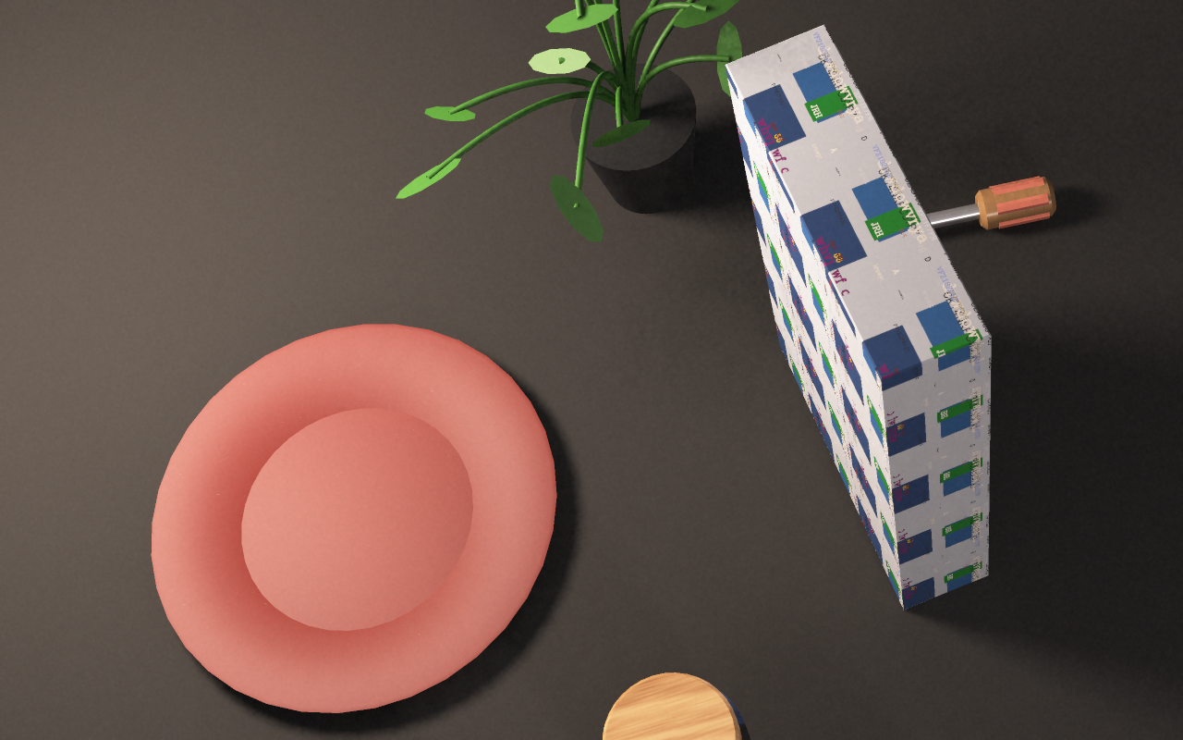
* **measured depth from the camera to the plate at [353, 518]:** 122cm
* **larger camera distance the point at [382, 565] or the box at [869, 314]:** The point at [382, 565]
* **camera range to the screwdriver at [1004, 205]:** 121cm
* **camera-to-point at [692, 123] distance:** 122cm
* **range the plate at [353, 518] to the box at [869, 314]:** 45cm
